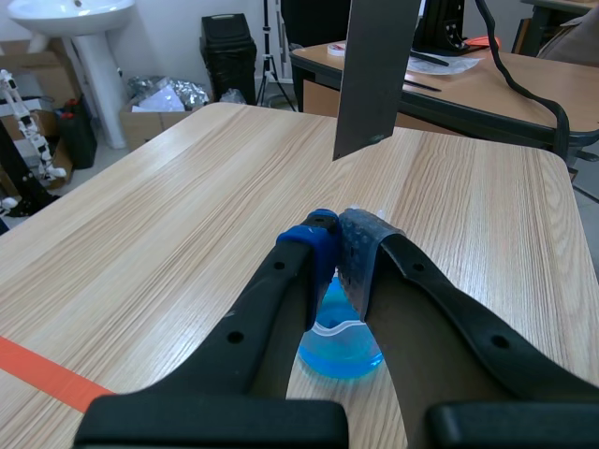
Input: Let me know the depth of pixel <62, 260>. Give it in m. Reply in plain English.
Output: From the lens, pixel <62, 260> is about 0.380 m away.
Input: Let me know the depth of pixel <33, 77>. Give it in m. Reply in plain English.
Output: From the lens, pixel <33, 77> is about 1.974 m away.
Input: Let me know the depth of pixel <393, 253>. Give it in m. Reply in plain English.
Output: From the lens, pixel <393, 253> is about 0.095 m away.
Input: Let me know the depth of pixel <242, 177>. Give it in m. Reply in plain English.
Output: From the lens, pixel <242, 177> is about 0.502 m away.
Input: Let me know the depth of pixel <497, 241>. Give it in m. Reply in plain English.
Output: From the lens, pixel <497, 241> is about 0.392 m away.
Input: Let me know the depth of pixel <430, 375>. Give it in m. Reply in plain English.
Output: From the lens, pixel <430, 375> is about 0.078 m away.
